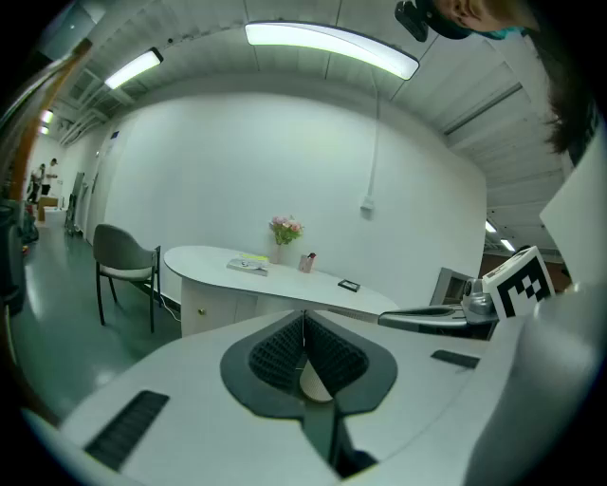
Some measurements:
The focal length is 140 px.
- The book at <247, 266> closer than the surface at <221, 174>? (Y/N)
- Y
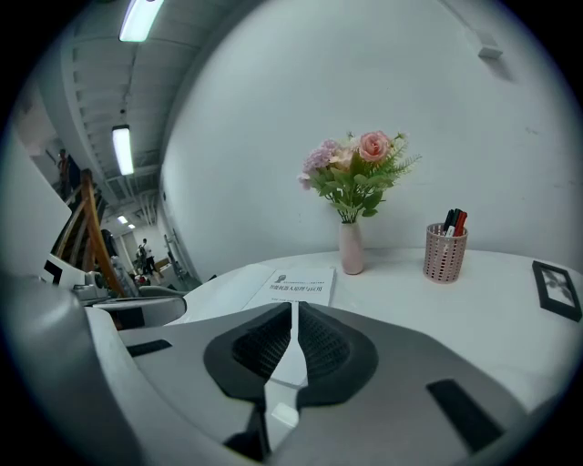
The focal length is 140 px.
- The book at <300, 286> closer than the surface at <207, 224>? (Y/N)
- Y
